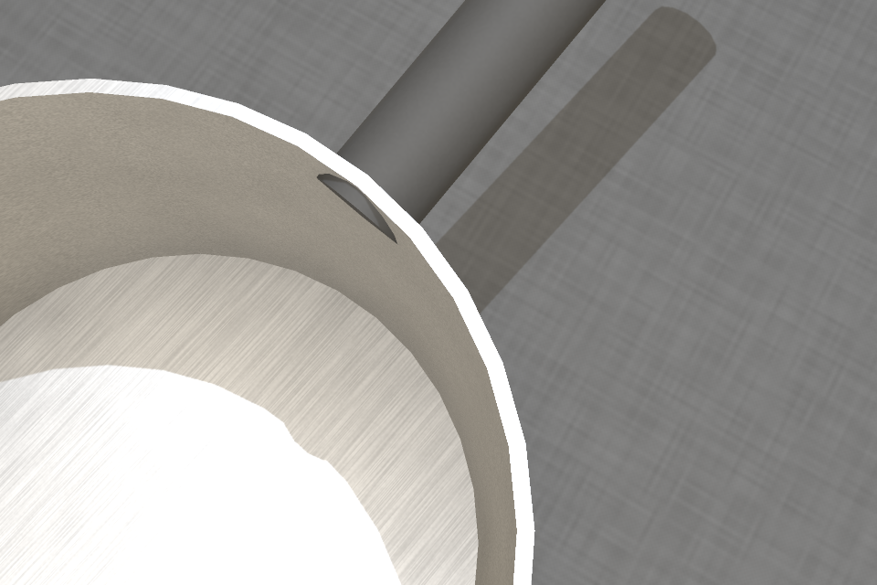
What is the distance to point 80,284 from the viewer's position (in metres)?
0.27

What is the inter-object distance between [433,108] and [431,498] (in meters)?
0.12

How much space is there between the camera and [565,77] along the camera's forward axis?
0.952ft

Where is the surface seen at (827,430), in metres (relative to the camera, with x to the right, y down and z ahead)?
(0.108, 0.038, 0.260)

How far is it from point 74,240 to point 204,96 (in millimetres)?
85

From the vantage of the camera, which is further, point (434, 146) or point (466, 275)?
point (466, 275)

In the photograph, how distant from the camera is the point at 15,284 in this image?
0.825ft

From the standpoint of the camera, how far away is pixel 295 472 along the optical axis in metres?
0.25

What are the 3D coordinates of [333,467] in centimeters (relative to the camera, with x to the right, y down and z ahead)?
(-2.8, 4.7, 25.3)

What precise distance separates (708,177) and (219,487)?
16.7 cm

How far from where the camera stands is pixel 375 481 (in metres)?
0.25

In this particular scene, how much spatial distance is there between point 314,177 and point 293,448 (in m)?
0.09

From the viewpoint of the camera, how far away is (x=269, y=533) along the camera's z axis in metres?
0.25

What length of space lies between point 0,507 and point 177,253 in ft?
0.27

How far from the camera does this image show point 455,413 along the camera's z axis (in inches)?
9.52

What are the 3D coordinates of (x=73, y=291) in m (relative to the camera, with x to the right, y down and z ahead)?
(-0.104, 0.000, 0.266)

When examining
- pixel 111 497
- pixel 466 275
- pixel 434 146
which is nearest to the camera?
pixel 434 146

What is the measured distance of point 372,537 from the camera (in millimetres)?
248

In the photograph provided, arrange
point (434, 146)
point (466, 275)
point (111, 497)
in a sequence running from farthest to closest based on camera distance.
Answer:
point (466, 275), point (111, 497), point (434, 146)

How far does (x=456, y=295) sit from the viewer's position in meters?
0.17

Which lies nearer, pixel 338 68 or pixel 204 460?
pixel 204 460

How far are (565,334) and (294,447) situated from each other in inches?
3.22
